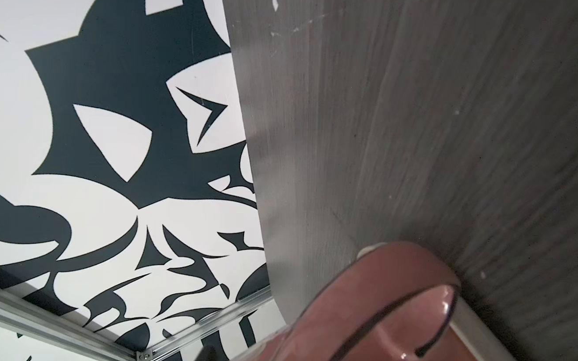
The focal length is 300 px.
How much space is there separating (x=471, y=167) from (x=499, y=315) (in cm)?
5.2

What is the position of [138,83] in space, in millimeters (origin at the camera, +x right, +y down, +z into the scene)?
(-164, -97, 313)

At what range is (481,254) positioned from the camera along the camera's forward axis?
105 millimetres

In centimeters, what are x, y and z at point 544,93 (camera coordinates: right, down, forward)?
(5.8, -1.8, 7.4)

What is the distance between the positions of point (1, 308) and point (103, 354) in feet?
0.903

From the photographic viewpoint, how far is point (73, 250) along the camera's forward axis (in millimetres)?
416

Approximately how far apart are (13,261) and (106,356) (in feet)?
1.120

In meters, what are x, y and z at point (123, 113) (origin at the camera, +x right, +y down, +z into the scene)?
(-0.188, -0.071, 0.326)

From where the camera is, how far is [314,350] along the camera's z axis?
0.264 ft

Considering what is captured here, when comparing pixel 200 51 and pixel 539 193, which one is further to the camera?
pixel 200 51

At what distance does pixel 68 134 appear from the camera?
0.312 metres

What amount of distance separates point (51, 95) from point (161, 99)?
0.341 feet

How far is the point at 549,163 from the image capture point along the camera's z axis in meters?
0.078

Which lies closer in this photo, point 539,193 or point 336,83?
point 539,193

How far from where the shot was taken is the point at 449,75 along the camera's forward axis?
3.67 inches

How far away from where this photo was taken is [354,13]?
120mm

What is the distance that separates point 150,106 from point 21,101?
11.7cm

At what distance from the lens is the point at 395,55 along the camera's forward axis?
0.109 meters

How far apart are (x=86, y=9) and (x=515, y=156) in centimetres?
32.1

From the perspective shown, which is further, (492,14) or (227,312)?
(227,312)

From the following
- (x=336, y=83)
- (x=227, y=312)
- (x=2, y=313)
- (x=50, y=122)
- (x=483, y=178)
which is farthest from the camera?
(x=227, y=312)

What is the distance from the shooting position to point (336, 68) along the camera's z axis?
14.4cm

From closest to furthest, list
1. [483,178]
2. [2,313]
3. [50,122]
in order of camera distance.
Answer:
[483,178]
[50,122]
[2,313]
